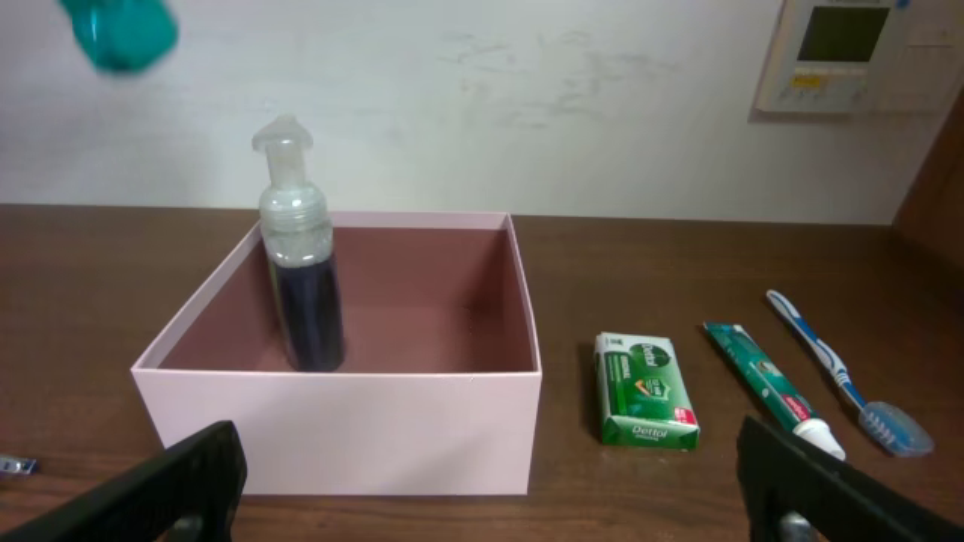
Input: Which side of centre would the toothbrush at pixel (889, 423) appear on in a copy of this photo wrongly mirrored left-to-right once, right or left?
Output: left
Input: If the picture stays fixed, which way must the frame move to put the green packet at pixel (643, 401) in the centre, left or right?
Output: right
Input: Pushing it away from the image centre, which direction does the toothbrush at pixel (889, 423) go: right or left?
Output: right
